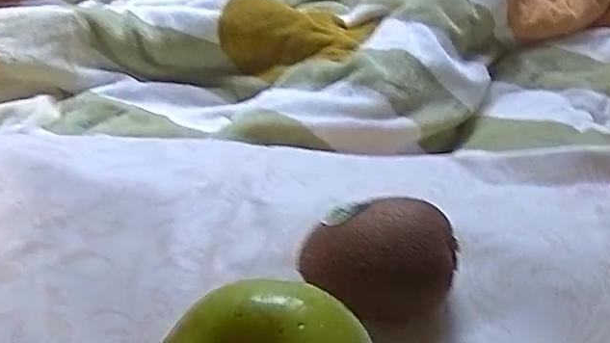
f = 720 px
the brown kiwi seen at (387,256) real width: 6.3 cm
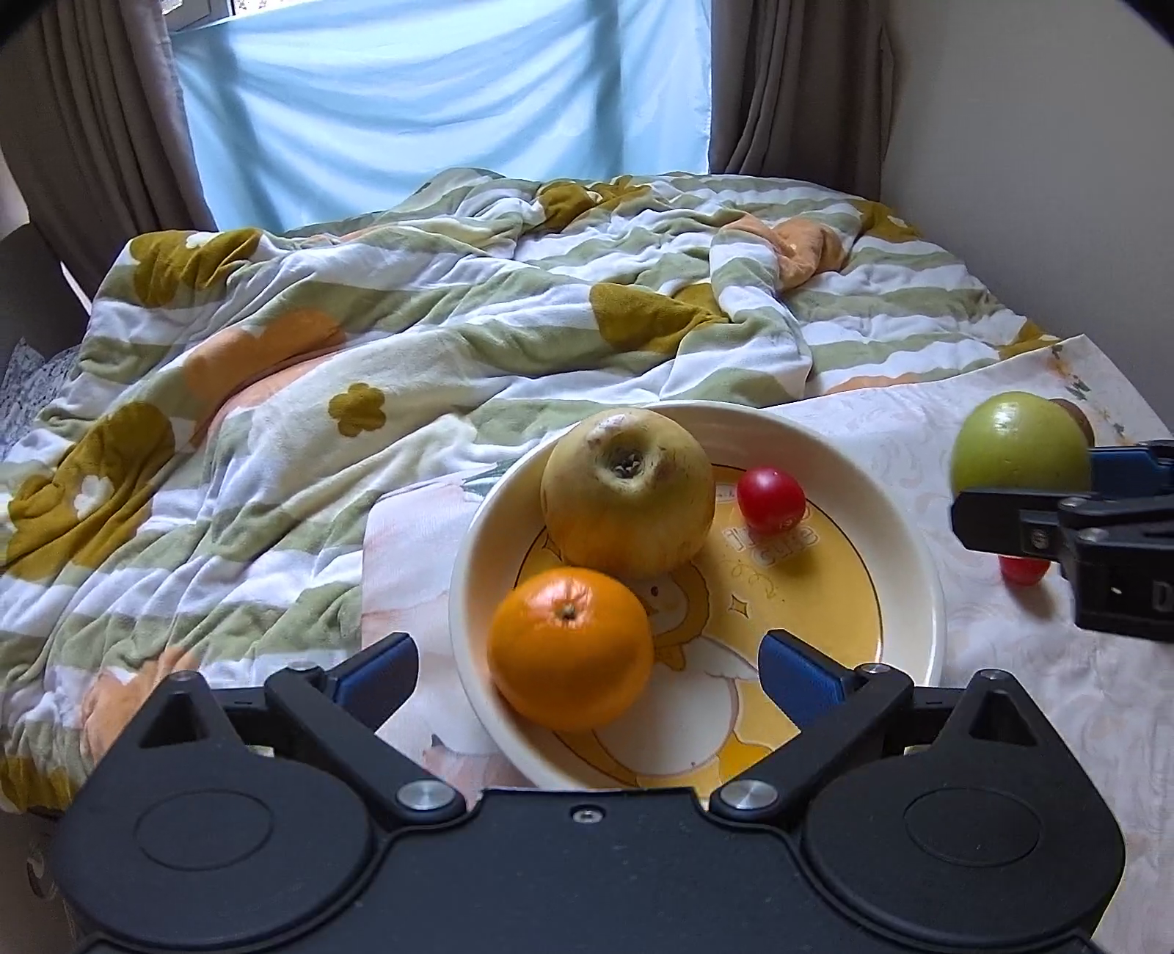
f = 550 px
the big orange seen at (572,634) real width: 5.5 cm
